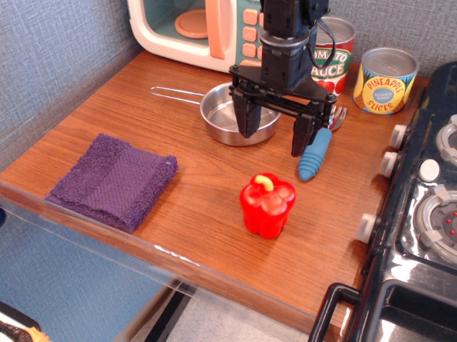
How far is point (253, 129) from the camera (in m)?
0.427
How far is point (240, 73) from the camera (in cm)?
38.4
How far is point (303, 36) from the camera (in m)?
0.335
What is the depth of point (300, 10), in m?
0.320
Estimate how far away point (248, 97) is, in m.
0.392
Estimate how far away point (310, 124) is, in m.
0.363
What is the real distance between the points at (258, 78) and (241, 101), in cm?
2.8
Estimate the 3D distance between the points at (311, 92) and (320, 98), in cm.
1.1
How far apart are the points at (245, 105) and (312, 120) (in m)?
0.066
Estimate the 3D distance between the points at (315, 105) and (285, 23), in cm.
7.4
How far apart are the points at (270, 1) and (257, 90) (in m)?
0.092
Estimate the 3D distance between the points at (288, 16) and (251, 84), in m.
0.087
